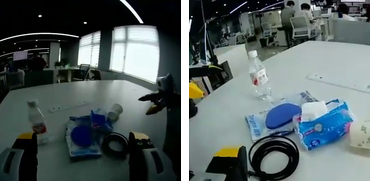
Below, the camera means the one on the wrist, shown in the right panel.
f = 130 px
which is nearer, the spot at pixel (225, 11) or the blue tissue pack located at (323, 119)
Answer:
The blue tissue pack located at (323, 119).
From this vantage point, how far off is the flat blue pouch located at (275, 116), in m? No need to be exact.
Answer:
0.39 metres.
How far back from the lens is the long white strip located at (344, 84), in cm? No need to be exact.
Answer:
45 centimetres.
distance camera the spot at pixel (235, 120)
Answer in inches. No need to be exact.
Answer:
18 inches.
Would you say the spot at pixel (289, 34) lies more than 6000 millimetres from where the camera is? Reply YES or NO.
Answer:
NO.
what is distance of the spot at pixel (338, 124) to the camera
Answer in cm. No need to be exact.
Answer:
27 centimetres.
